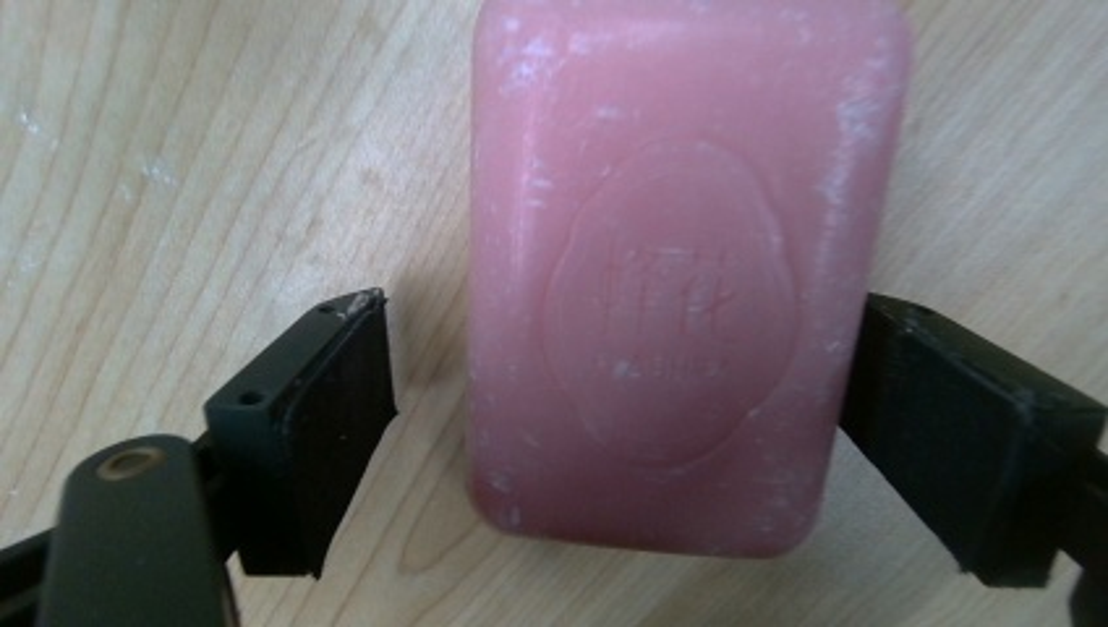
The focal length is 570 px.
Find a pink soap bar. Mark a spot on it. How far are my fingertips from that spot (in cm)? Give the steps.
Where the fingertips would meet: at (602, 351), depth ≈ 11.4 cm
Pink soap bar: at (685, 121), depth ≈ 6.0 cm
Forward = object depth − fingertip depth = 6.0 − 11.4 = -5.4 cm
Right of the fingertips ≈ 0.4 cm
Down from the fingertips ≈ -2.8 cm
Distance = √(forward² + right² + down²) = √((-5.4)² + 0.4² + (-2.8)²) = 6.1 cm
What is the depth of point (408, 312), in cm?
10.3
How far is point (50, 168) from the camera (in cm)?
9.9
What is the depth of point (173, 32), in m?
0.091
